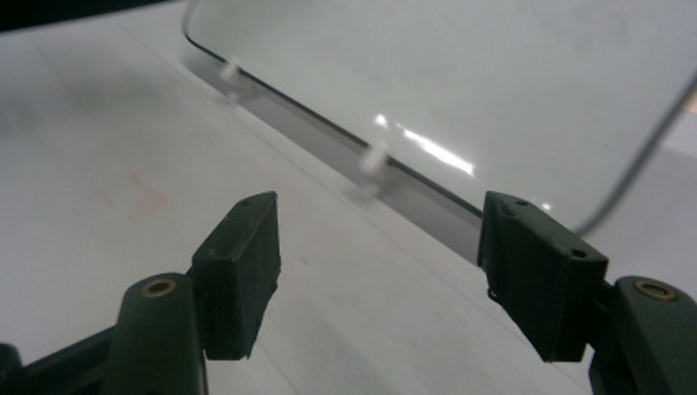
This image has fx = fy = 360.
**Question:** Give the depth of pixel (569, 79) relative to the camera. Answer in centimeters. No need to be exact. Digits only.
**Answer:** 18

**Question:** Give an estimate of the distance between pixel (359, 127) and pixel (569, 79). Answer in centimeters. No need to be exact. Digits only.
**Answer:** 12

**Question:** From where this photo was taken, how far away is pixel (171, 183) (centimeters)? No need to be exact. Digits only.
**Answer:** 25

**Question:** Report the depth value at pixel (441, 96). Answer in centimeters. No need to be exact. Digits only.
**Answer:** 21

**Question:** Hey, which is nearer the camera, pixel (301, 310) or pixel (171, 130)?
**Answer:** pixel (301, 310)

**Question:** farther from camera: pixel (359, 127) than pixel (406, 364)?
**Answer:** yep

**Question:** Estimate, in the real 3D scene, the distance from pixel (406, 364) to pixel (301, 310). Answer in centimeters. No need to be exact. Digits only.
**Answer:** 6

